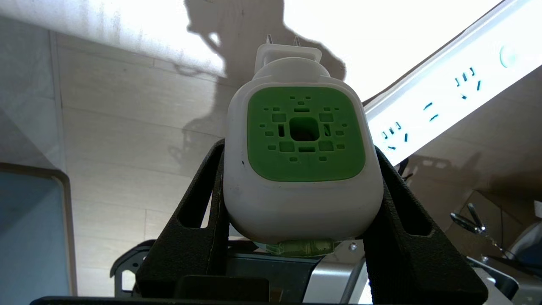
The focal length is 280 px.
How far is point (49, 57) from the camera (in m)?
0.806
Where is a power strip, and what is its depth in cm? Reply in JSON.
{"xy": [445, 100], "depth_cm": 21.6}
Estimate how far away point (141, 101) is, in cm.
88.9
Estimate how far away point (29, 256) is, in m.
0.882
